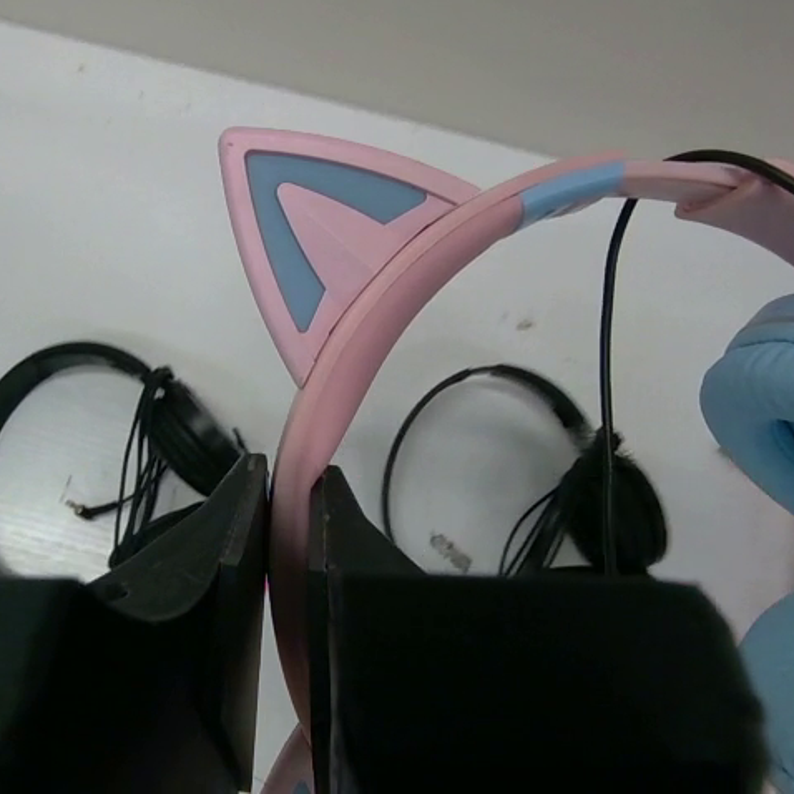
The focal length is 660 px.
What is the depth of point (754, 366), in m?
0.156
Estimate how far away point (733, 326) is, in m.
0.470
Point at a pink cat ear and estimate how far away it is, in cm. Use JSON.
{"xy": [309, 215], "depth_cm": 13.5}
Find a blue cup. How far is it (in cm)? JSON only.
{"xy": [783, 412], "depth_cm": 15.4}
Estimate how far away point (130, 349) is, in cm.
41.8
